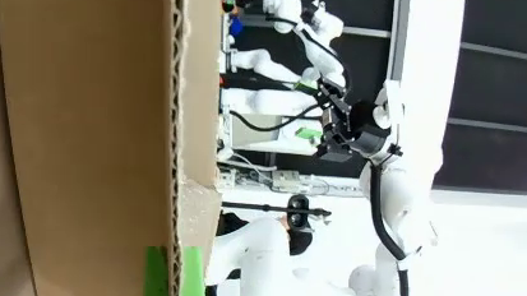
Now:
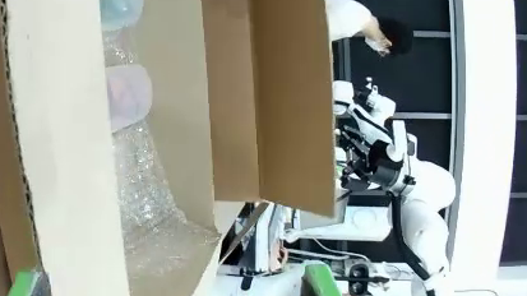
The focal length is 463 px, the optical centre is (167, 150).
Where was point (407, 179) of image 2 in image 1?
[393, 148]
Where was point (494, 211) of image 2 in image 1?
[429, 134]
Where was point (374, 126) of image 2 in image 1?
[324, 51]
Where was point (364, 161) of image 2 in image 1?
[345, 124]
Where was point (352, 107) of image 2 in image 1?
[300, 27]
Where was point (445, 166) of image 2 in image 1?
[382, 85]
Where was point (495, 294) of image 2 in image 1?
[427, 218]
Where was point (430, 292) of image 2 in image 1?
[403, 272]
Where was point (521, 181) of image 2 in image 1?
[459, 108]
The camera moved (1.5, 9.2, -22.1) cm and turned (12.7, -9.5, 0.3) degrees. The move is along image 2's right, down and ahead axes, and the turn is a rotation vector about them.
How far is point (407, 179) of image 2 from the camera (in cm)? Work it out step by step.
In image 1: (393, 148)
Lens distortion: too large to triangulate
Estimated depth: about 89.0 cm
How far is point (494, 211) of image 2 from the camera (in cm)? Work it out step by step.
In image 1: (429, 134)
Lens distortion: too large to triangulate
Estimated depth: about 418.3 cm
